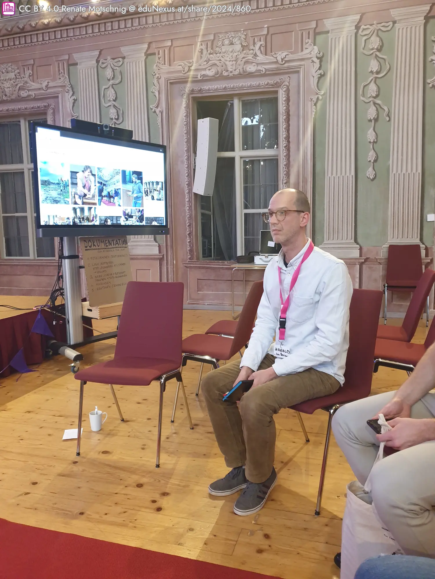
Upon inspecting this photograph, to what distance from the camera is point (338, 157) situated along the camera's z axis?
572 cm

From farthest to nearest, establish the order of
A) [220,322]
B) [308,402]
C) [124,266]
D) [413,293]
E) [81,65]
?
[81,65]
[413,293]
[124,266]
[220,322]
[308,402]

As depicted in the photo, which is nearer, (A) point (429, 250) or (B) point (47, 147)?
(B) point (47, 147)

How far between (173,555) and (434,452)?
3.21ft

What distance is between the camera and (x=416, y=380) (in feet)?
4.83

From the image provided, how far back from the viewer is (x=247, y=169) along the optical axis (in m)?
6.45

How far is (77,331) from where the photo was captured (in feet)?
13.4

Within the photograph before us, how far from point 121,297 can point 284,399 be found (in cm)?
267

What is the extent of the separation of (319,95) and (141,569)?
5.62 meters

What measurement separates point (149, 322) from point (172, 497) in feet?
3.30

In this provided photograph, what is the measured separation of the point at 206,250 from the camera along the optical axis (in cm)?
668

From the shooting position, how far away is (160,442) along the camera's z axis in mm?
2227

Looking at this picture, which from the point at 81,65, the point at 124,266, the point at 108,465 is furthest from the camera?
the point at 81,65

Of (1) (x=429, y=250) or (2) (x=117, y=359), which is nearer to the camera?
(2) (x=117, y=359)

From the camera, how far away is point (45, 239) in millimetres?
7449

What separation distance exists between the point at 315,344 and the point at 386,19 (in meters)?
5.20

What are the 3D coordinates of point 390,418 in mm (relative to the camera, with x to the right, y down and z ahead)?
(550, 411, 1433)

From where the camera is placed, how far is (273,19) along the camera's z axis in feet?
18.9

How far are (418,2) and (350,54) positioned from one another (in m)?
0.89

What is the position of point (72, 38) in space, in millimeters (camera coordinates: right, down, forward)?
(-2126, -3681, 6570)

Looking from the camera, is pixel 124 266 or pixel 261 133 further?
pixel 261 133

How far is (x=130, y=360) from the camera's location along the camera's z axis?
2.53m

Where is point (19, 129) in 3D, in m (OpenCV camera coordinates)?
(-3.20, -2.60, 7.28)
